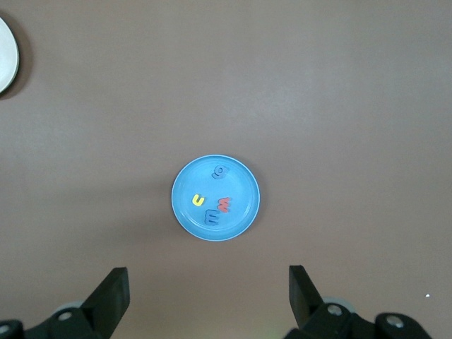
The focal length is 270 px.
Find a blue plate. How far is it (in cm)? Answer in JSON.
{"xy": [215, 195], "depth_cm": 63.1}
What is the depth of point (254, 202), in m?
0.619
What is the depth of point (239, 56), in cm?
59.7
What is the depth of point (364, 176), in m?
0.626
